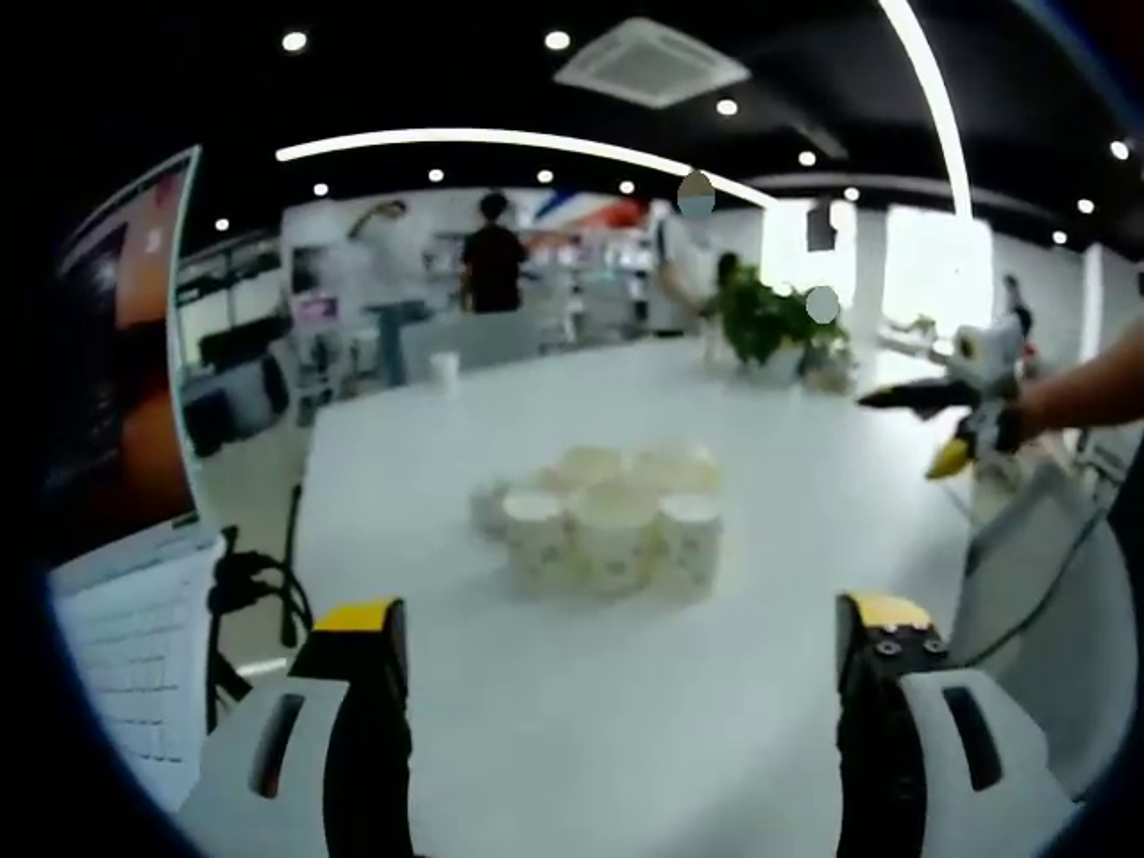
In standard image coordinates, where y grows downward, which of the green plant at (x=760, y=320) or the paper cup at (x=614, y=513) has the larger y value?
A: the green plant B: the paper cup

B

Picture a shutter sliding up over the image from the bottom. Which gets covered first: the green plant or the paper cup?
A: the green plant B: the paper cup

B

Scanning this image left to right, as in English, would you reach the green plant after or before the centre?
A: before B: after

B

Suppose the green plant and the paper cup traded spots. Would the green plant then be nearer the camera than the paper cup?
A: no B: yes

B

